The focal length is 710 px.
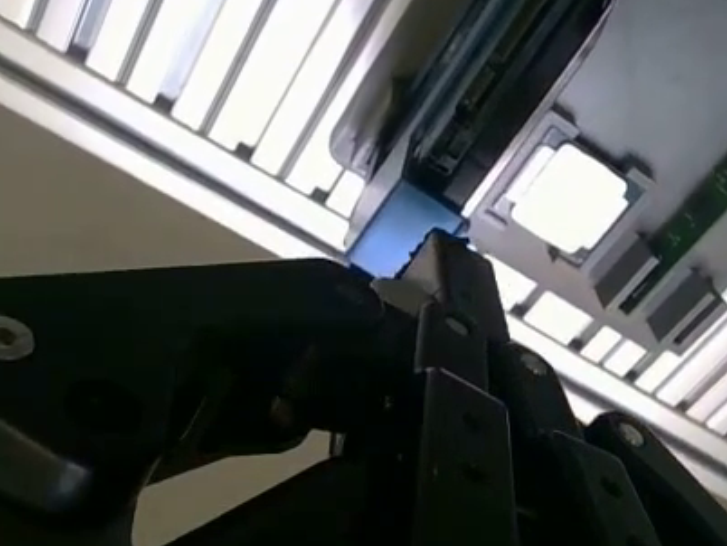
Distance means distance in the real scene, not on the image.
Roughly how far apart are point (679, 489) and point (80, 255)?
1.108 feet

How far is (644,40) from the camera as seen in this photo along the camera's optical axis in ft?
0.975

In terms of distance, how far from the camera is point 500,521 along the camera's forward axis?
0.074m

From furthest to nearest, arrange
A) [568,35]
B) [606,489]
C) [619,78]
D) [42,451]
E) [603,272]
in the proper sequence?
[603,272] > [619,78] > [568,35] > [606,489] > [42,451]

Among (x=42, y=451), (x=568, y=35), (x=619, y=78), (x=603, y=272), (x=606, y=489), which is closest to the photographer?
(x=42, y=451)

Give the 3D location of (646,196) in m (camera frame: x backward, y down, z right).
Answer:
(-0.322, -0.036, 0.131)

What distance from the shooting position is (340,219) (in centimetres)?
35.3

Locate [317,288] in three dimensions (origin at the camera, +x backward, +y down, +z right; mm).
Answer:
(-106, 2, -7)

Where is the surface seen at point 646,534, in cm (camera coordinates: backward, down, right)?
(-8.0, 3.1, 3.3)

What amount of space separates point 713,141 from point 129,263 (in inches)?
11.38

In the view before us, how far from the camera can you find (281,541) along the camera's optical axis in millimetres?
70

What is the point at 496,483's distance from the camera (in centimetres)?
8.0

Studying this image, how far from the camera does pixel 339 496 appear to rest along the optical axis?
78 millimetres

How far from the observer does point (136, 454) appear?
0.068 metres

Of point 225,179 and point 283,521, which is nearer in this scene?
point 283,521

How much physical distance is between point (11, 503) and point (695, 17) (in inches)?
12.19

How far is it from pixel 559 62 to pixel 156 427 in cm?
12.9

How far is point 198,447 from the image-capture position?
94 mm

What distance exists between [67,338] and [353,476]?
34 millimetres

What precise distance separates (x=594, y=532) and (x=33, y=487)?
5.8 cm

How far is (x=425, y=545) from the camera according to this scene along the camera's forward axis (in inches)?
2.61

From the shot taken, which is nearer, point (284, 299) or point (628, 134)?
point (284, 299)

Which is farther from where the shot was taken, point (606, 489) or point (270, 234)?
point (270, 234)
